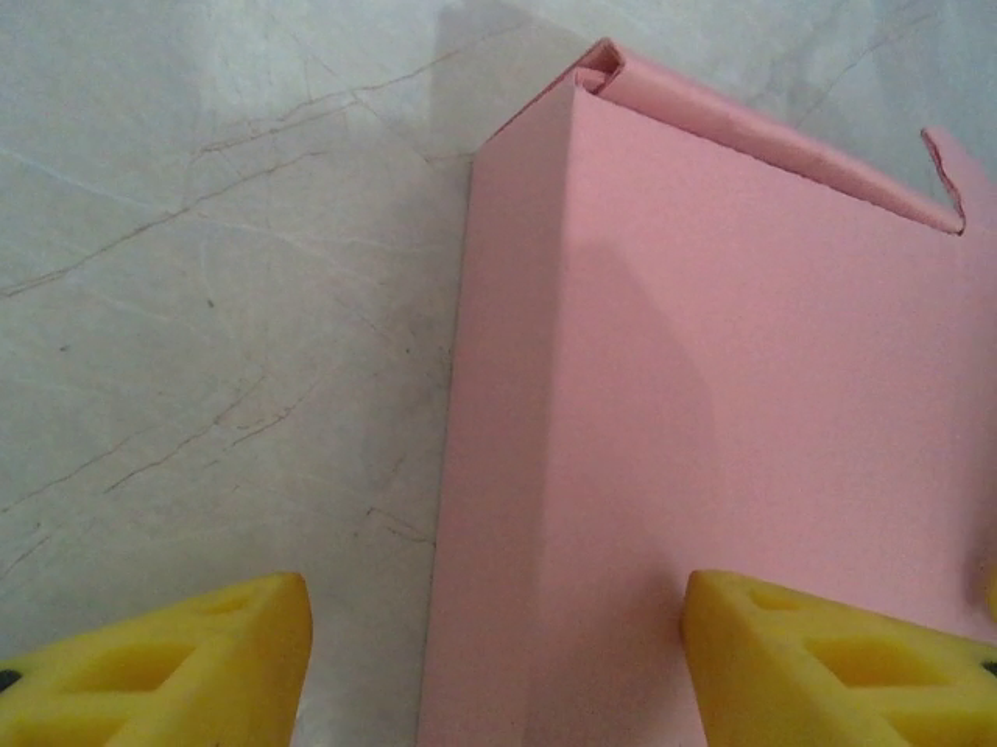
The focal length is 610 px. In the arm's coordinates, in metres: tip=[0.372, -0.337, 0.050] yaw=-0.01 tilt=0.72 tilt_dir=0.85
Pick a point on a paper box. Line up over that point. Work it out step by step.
Paper box: at (732, 389)
Where the gripper would land: (494, 606)
Error right in the picture ≈ 0.043 m
Error up in the picture ≈ 0.033 m
Picture right, in the arm's axes = (cos(yaw), sin(yaw)) = (cos(-0.01), sin(-0.01)) = (1.000, -0.010)
Picture up, in the arm's axes = (-sin(yaw), cos(yaw)) = (0.010, 1.000)
Move = error right × picture right + error up × picture up = 0.043 × (1.000, -0.010) + 0.033 × (0.010, 1.000) = (0.043, 0.033) m
New position = tip + move = (0.372, -0.337) + (0.043, 0.033) = (0.415, -0.304) m
Length of the move = √(0.043² + 0.033²) = 0.054 m
Lined up before moving (within 0.02 m)? 0.054 ≥ 0.02, so no
